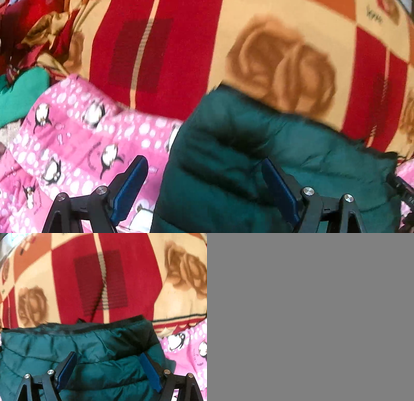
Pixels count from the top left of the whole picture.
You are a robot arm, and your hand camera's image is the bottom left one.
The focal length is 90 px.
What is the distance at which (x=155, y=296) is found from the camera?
17.9 cm

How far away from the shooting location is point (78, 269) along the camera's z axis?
7.56 inches

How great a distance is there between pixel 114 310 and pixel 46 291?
195mm

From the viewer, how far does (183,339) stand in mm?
145

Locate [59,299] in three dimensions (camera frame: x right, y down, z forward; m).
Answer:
(-0.112, -0.047, 0.215)

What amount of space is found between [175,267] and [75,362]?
30.0cm

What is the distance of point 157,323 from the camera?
0.185 meters

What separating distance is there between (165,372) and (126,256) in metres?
0.219

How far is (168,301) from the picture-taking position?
175 millimetres

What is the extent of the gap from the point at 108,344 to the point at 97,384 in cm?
5.5

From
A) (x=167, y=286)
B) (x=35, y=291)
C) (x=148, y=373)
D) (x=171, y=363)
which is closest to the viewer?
(x=148, y=373)

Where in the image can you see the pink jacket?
[196, 356]

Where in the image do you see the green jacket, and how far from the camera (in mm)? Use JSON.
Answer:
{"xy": [91, 341], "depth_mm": 124}

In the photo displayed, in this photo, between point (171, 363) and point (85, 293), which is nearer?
point (171, 363)

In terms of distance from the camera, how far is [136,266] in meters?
0.173

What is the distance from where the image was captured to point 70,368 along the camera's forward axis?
85mm

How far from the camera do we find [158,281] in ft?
0.560

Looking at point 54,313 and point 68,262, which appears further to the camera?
point 54,313

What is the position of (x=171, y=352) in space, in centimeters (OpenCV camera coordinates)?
(15.2, 7.4, 15.3)
